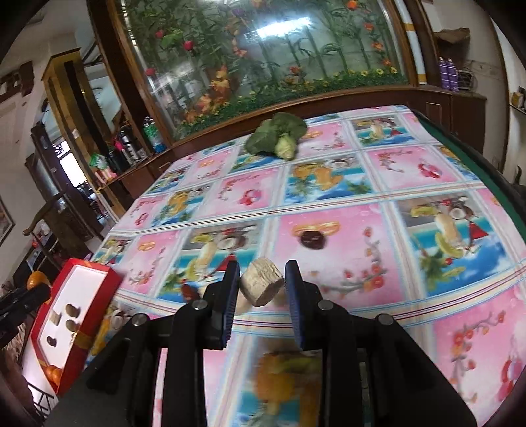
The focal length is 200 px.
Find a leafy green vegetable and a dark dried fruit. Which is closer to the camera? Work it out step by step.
Leafy green vegetable: pixel (277, 135), depth ≈ 37.3 cm
Dark dried fruit: pixel (313, 239), depth ≈ 20.4 cm
Compare the depths: 20.4 < 37.3
Closer to the camera: dark dried fruit
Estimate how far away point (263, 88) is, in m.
1.110
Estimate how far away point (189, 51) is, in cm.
95.5
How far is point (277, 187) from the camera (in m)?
0.315
